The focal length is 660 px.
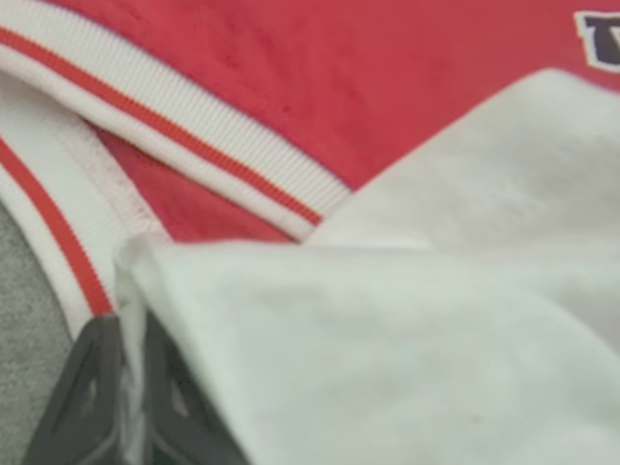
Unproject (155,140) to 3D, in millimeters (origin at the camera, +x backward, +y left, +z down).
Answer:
(-117, 27, -17)

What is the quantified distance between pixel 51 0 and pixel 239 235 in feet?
0.190

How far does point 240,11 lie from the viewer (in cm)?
14.7

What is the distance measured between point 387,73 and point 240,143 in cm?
4.4

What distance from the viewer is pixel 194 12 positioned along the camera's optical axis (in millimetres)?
142

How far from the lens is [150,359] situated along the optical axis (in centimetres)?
8.5

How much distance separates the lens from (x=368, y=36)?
0.523 feet

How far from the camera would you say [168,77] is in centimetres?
12.4

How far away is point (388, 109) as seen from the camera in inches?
5.75

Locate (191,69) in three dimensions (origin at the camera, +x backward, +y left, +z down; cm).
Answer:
(-12.8, 2.3, -3.2)

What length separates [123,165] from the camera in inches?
4.60

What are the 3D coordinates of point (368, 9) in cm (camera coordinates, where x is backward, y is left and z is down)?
(-16.6, -1.2, -5.2)

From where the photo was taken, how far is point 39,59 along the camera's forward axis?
11.2cm

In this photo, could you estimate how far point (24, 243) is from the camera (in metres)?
0.105
